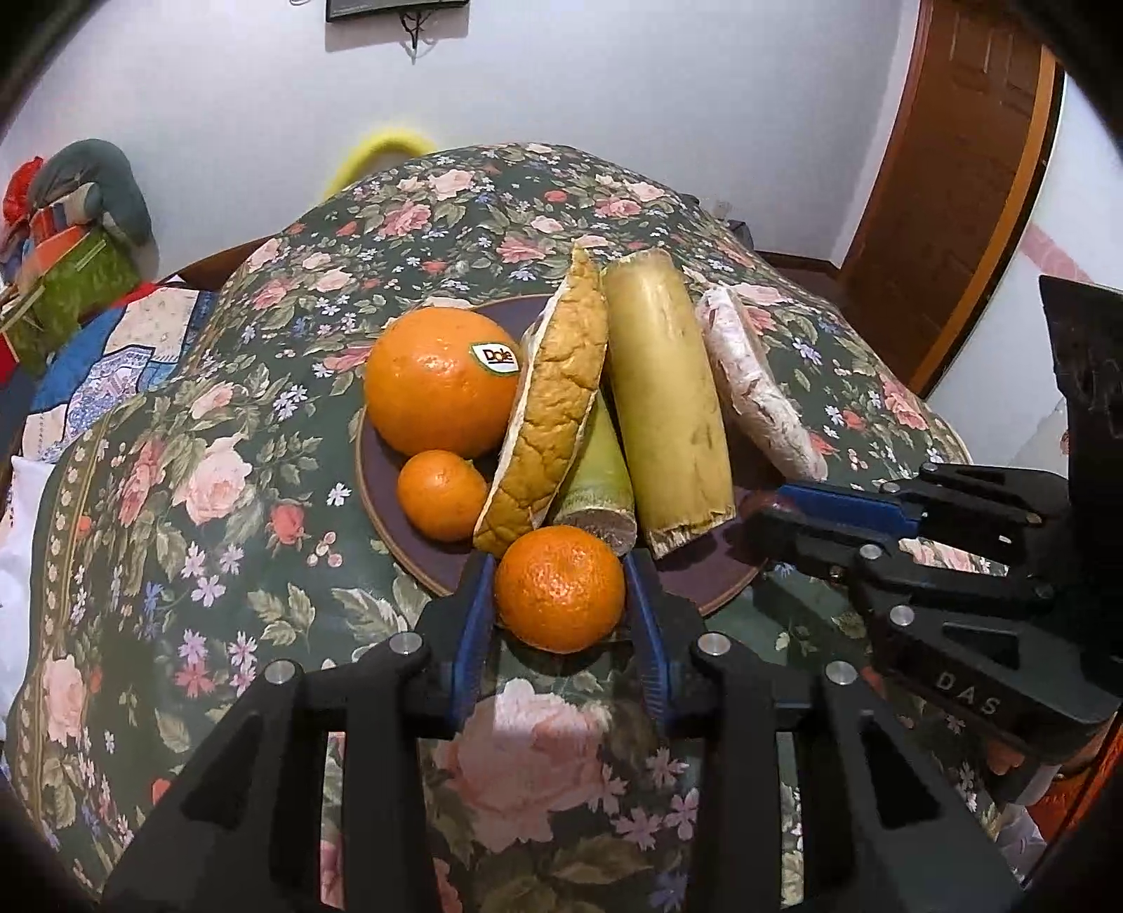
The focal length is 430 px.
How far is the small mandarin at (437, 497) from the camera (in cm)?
14.7
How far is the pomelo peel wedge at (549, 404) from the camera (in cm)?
13.0
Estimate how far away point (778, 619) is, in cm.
14.2
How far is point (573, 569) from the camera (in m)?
0.106
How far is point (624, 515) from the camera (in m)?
0.138
